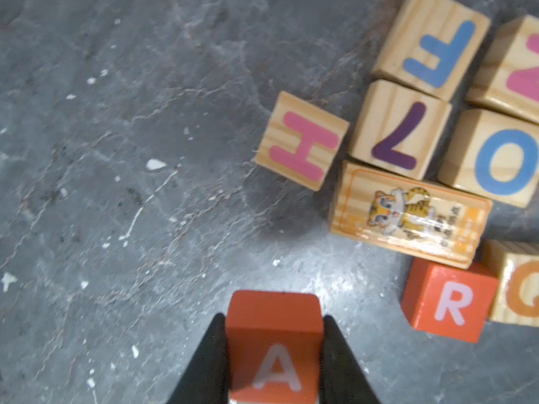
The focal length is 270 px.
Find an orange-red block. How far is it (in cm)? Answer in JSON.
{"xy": [449, 295], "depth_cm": 11.6}
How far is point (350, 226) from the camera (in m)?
0.115
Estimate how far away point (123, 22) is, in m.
0.123
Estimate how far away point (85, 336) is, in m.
0.154
